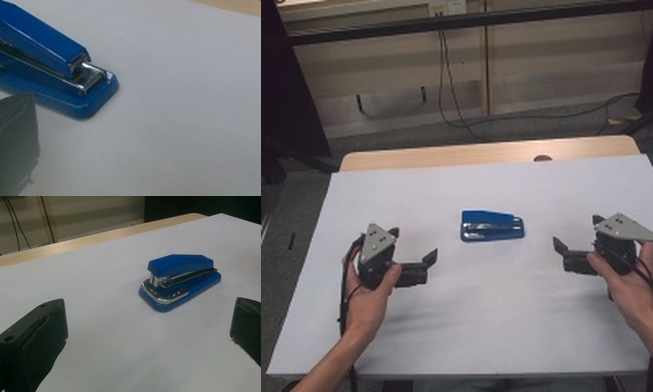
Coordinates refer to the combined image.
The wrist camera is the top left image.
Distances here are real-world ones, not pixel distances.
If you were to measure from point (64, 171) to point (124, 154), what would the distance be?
1.49 inches

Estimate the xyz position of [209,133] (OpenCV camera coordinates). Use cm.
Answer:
(5.4, 2.4, 19.9)

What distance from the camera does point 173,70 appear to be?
25.2cm

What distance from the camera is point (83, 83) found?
213 mm

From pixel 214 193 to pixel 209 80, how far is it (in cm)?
10.4

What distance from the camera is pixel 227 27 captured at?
0.307 metres

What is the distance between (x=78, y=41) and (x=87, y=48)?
1.5cm

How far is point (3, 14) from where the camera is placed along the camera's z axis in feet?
0.724

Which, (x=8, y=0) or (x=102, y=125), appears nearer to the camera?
(x=102, y=125)

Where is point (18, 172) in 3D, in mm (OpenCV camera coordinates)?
(-30, 20, 82)

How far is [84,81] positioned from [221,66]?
0.121m

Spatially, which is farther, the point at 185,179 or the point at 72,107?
the point at 72,107

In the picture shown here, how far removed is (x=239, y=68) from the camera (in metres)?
0.252

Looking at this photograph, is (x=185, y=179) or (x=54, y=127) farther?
(x=54, y=127)

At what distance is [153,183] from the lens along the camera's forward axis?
172mm

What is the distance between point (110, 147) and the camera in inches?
7.59

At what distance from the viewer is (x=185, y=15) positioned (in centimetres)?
32.9
